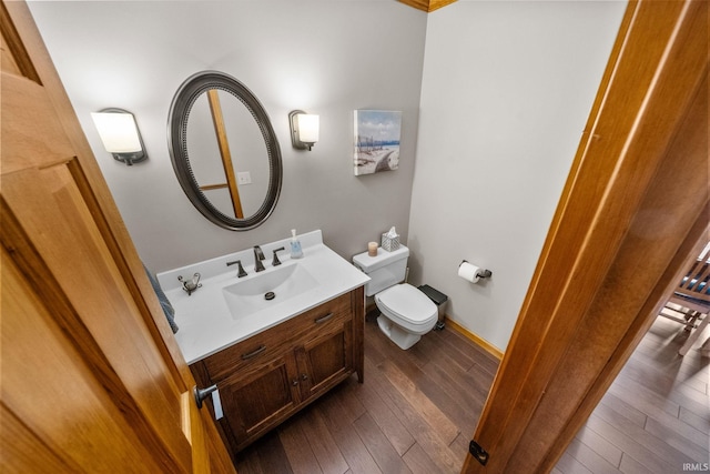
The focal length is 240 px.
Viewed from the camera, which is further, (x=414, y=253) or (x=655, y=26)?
(x=414, y=253)

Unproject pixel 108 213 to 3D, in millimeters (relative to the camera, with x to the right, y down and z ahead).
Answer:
(-412, -39, 394)

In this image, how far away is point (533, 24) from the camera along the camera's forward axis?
3.81 ft

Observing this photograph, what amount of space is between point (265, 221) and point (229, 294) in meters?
0.45

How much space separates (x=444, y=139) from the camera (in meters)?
1.70

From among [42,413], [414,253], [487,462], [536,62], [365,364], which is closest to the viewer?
[42,413]

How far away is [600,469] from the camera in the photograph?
1.17m

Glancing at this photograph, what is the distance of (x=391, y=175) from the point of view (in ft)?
6.15

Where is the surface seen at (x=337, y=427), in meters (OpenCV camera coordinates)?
(-0.10, 1.09, 1.34)

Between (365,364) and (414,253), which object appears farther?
(414,253)

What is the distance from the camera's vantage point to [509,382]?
0.60 meters

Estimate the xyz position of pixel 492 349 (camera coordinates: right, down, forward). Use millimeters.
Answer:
(1032, 844, 1779)

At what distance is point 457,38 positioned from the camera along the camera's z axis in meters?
1.47

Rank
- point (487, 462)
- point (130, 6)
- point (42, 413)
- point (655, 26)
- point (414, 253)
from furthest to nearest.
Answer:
point (414, 253) > point (130, 6) > point (487, 462) > point (655, 26) > point (42, 413)

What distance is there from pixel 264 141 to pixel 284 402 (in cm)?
138

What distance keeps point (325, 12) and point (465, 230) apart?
1.57 m

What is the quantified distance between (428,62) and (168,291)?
2156 mm

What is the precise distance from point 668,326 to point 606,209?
2756 mm

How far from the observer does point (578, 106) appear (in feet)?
3.65

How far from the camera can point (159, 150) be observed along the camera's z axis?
105 cm

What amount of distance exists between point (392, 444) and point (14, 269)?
161cm

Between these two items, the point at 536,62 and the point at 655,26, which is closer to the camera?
the point at 655,26

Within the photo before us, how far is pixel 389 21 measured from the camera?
146 centimetres
